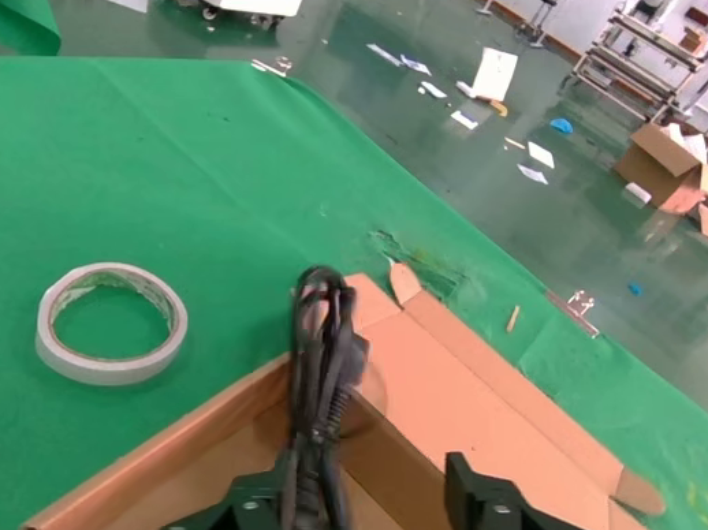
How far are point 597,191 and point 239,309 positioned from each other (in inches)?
147.93

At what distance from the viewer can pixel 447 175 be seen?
9.058ft

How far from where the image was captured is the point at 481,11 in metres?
6.538

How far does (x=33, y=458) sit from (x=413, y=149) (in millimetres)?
2681

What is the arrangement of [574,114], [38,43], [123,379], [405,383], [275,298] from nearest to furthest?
1. [123,379]
2. [405,383]
3. [275,298]
4. [38,43]
5. [574,114]

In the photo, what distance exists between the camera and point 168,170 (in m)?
0.497

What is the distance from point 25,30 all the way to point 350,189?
1.054 metres

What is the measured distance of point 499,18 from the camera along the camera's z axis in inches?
265.07

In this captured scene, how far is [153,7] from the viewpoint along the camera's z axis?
262.6 centimetres

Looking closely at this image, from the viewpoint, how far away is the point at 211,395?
13.47 inches

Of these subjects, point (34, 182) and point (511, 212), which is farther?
point (511, 212)

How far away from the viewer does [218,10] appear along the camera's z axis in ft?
9.163

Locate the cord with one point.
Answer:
[316, 373]

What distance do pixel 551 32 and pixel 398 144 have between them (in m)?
5.097

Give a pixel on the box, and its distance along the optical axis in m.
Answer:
(477, 402), 0.436 m

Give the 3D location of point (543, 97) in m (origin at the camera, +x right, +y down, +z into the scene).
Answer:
(1.719, -1.522, 4.888)

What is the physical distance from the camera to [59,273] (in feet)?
1.174

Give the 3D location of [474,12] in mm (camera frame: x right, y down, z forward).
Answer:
(1439, -3004, 6384)

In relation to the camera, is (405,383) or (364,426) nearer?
(364,426)
